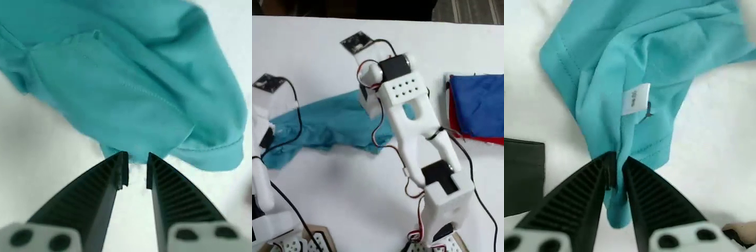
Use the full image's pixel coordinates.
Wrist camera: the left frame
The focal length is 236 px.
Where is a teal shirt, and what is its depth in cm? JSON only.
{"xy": [125, 79], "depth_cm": 20.7}
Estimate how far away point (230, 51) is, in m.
0.21
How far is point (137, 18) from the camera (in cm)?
20.1
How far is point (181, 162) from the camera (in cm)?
23.7
